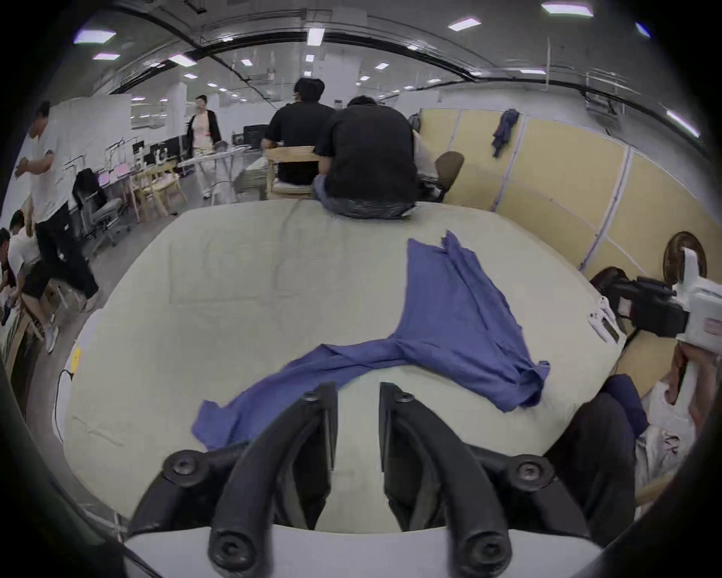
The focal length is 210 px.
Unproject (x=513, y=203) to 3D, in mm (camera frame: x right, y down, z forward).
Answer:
(1306, -745, 1441)

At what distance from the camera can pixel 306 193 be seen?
127.6 centimetres

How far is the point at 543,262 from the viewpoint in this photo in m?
0.744

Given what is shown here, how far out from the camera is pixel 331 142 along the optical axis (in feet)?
2.745

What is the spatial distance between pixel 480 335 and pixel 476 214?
0.974 metres

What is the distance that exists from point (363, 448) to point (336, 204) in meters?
0.797

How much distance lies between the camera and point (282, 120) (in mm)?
929

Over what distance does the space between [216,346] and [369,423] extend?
292mm

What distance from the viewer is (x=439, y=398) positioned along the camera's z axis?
0.299 metres

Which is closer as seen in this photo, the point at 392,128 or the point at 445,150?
the point at 392,128

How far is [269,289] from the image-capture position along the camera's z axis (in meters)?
0.445

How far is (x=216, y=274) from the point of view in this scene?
0.459m

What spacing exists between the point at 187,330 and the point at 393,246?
0.586 m

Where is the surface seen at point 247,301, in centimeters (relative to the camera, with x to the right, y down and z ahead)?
(-24.1, 2.3, 41.1)

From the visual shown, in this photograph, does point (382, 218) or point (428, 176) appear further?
point (428, 176)

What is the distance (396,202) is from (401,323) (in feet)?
1.830

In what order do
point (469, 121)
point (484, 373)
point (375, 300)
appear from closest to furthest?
point (484, 373) → point (375, 300) → point (469, 121)

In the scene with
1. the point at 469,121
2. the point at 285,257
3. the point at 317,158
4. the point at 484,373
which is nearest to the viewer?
the point at 484,373

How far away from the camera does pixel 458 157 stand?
4.627 feet

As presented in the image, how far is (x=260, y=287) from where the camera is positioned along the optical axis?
0.447 metres

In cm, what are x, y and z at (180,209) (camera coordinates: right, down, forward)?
(-247.6, -110.4, 210.4)

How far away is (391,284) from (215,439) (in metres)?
0.459

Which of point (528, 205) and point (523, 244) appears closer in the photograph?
point (523, 244)
